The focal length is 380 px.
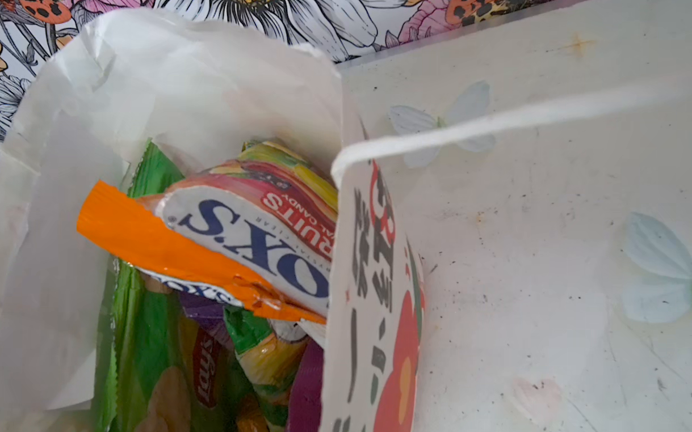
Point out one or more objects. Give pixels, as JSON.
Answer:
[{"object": "white paper bag", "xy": [11, 259]}]

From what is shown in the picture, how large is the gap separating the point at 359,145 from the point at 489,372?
259 millimetres

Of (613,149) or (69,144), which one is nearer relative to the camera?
(69,144)

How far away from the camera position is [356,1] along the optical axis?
18.04 inches

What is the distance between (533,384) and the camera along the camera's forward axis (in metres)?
0.292

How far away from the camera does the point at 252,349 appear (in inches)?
7.55

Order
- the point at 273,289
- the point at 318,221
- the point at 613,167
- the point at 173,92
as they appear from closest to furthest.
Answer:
the point at 273,289, the point at 318,221, the point at 173,92, the point at 613,167

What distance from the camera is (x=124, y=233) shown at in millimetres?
116

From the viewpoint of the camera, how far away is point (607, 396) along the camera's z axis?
0.277 metres

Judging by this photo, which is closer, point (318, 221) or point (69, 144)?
point (318, 221)

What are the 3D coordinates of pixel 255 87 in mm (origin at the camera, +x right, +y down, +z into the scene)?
(-45, -57, 189)

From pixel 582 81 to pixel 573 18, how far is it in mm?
76

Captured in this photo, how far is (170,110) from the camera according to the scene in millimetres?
215

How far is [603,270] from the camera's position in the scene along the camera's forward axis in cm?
31.4

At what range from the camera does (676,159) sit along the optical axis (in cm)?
33.6

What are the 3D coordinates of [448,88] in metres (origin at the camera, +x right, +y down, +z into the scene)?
(0.109, -0.126, 0.436)

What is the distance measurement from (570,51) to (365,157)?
1.272ft

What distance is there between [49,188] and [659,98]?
0.459 m
